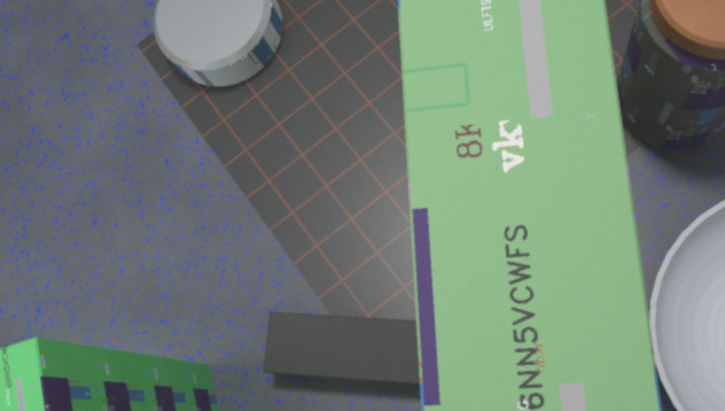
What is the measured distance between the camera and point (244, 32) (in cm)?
52.1

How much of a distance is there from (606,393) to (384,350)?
270 millimetres

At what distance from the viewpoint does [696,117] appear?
1.390 feet

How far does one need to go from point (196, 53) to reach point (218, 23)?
25 mm

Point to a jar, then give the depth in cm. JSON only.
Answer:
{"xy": [707, 31], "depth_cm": 35.2}

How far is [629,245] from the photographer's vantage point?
0.200 meters

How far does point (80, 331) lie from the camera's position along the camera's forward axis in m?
0.528

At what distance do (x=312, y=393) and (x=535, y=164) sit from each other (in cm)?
31.5

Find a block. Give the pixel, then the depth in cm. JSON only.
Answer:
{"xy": [342, 348], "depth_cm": 46.0}

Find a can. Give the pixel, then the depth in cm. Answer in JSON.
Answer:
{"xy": [218, 22], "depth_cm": 52.7}

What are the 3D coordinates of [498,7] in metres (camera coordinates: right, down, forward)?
(0.039, -0.057, 0.224)

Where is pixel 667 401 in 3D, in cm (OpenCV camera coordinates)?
(17.5, 11.2, 44.7)

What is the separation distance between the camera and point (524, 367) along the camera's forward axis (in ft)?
0.648

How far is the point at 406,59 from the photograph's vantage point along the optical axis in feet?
0.741

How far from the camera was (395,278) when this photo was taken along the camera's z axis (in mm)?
495

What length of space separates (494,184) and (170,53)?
14.62 inches

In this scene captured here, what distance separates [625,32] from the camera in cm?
50.7
